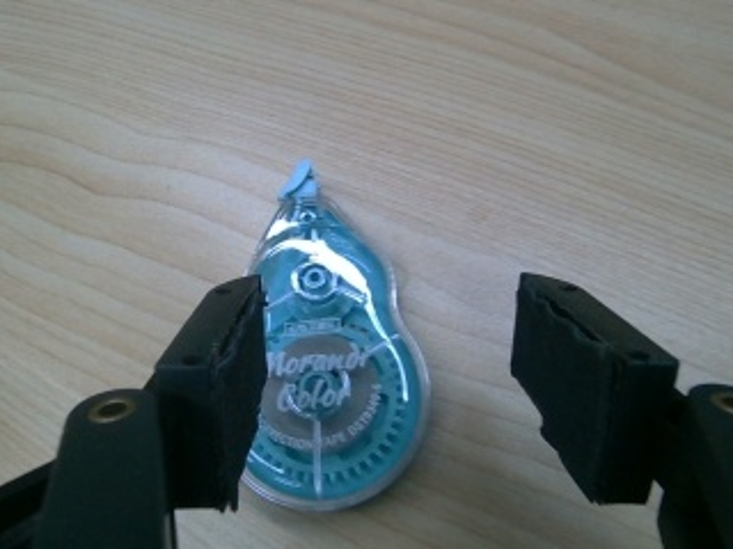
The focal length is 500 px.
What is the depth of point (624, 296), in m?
0.137
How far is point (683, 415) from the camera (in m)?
0.066
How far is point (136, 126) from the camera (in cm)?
17.6
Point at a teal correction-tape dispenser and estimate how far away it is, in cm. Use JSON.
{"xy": [347, 390], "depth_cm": 11.6}
